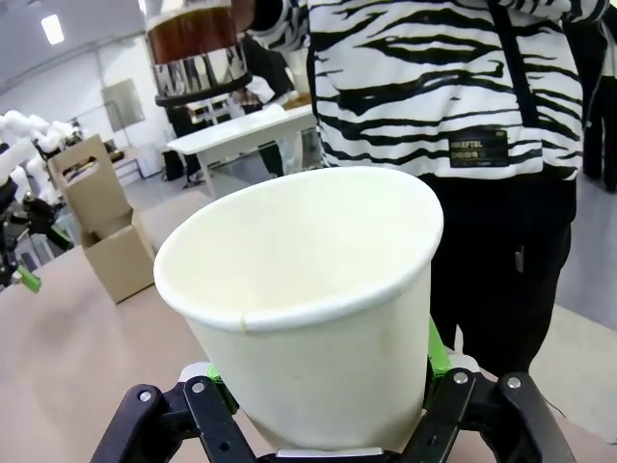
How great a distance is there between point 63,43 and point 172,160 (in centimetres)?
291.4

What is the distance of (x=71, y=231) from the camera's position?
1698mm

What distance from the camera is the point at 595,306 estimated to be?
3.889 ft

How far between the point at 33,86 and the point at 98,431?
6.429 metres

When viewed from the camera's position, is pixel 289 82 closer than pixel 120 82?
Yes

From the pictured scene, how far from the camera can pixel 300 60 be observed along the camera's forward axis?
10.470 ft

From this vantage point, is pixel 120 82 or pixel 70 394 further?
pixel 120 82

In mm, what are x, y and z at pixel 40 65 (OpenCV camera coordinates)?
(-4456, -2899, 4066)

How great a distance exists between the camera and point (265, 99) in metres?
2.835

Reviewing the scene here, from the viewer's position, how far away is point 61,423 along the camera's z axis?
0.258 metres

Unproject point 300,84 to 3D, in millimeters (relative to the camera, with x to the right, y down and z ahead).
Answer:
(-83, -1559, 3309)

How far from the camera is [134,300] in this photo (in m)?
0.443

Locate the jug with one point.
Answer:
[198, 47]

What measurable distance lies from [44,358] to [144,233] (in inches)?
9.35

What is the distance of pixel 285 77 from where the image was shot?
2.790 m

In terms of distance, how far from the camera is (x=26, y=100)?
4.104 m

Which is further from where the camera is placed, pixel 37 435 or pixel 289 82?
pixel 289 82

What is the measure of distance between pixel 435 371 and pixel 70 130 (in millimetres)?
2315
